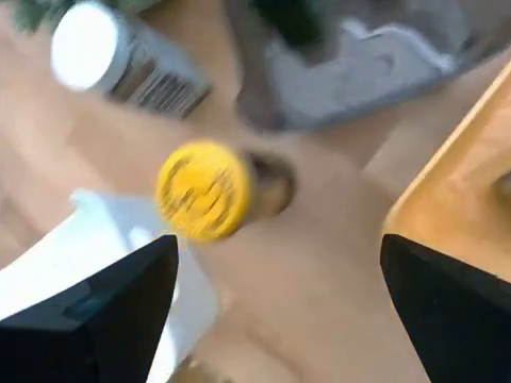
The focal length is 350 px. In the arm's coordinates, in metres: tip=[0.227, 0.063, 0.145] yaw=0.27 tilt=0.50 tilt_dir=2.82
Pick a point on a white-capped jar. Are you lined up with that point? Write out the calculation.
White-capped jar: at (110, 57)
Going straight down, the gripper lands at: (357, 202)
Gap right in the image ≈ -0.116 m
Gap up in the image ≈ 0.085 m
Image right, in the arm's axes = (cos(yaw), sin(yaw)) = (cos(0.27), sin(0.27)) = (0.964, 0.267)
Image up, in the arm's axes = (-sin(yaw), cos(yaw)) = (-0.267, 0.964)
Move = gap right * image right + gap up * image up = -0.116 * (0.964, 0.267) + 0.085 * (-0.267, 0.964) = (-0.135, 0.051) m
New position = tip + move = (0.227, 0.063) + (-0.135, 0.051) = (0.092, 0.114) m
Length of the move = sqrt((-0.135)^2 + 0.051^2) = 0.144 m
Lined up (within 0.02 m)? 0.144 >= 0.02, so no
